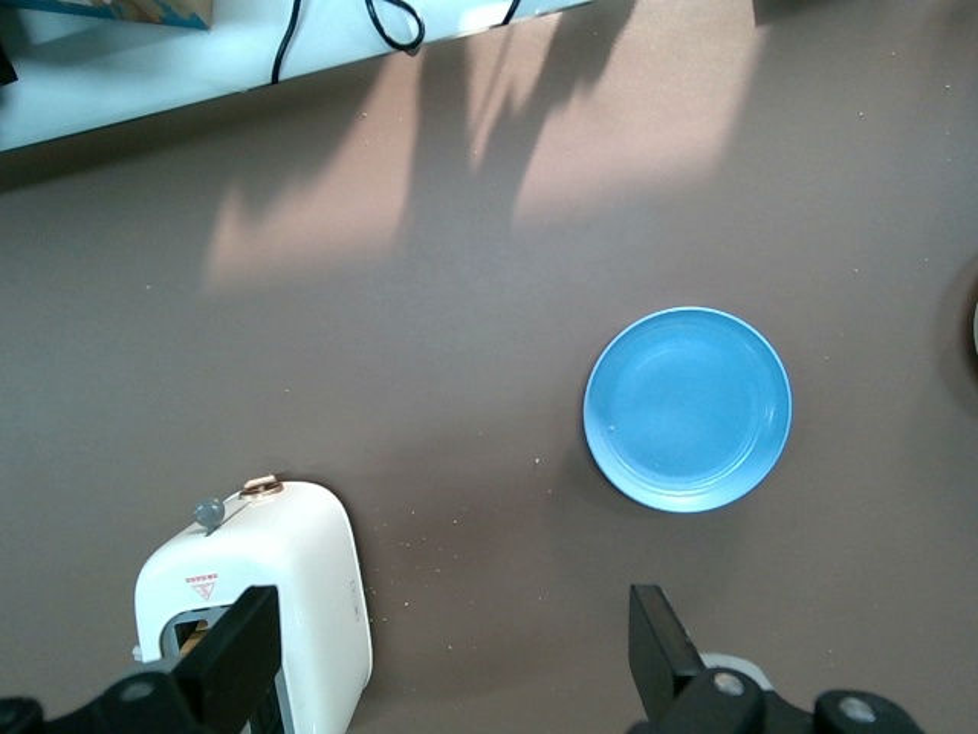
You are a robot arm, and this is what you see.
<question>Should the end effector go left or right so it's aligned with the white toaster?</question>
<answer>left</answer>
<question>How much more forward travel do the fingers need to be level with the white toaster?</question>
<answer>28.3 cm</answer>
